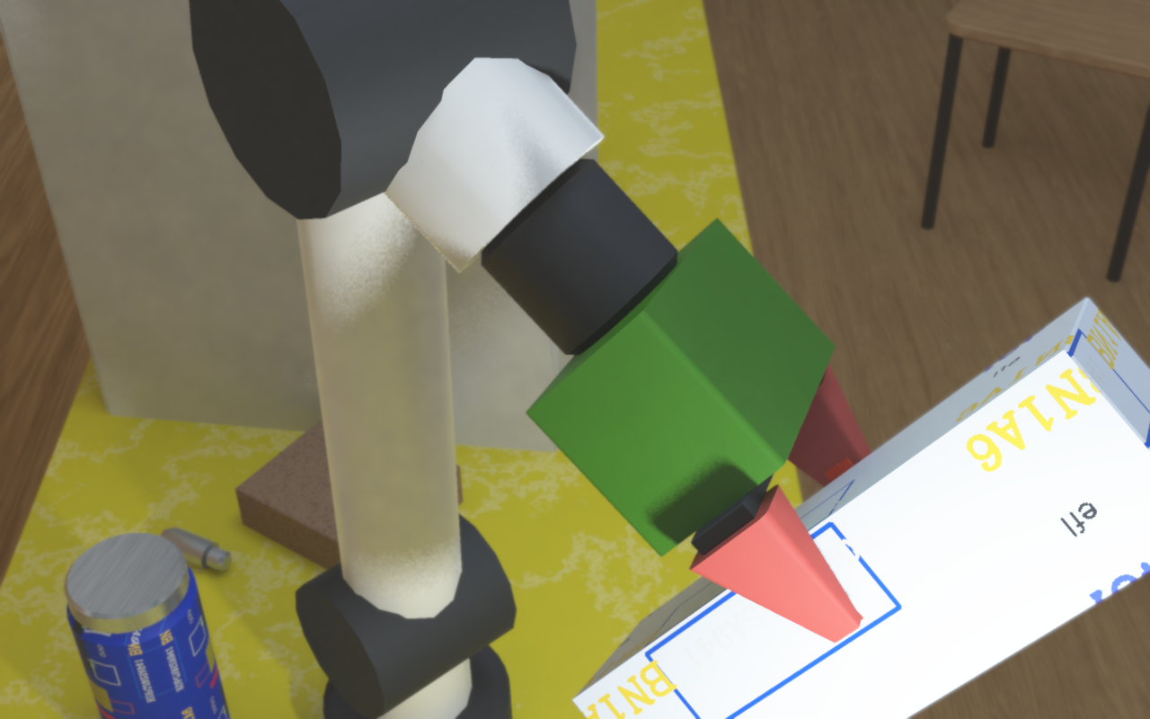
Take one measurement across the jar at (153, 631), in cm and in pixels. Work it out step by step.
Real size ≈ 6.8 cm
Edges: (78, 651), (204, 619)
Size in the image = √((204 − 78)² + (651 − 619)²) = 130 px
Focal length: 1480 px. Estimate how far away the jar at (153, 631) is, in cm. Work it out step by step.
Depth = focal length × real size ÷ size in the image = 1480 × 6.8 ÷ 130 = 77.4 cm
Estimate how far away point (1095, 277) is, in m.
2.887
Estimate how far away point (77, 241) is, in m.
1.036
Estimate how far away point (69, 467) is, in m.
1.089
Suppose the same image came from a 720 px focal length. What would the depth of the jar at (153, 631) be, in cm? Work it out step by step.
Depth = focal length × real size ÷ size in the image = 720 × 6.8 ÷ 130 = 37.7 cm
